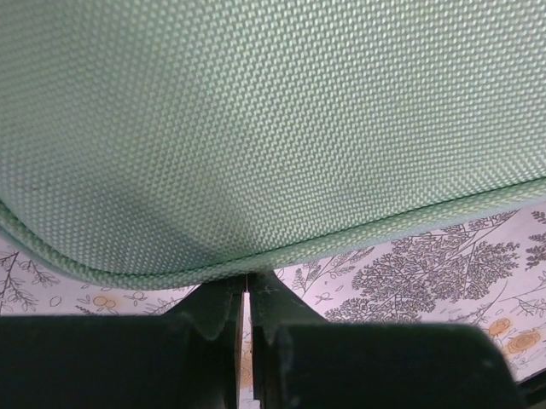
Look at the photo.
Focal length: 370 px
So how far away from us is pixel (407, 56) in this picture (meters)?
0.087m
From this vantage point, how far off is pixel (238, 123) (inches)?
3.4in
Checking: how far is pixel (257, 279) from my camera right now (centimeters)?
10.4cm
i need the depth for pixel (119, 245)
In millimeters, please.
98mm
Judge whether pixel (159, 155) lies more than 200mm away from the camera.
No
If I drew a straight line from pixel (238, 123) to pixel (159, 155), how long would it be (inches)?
0.8in
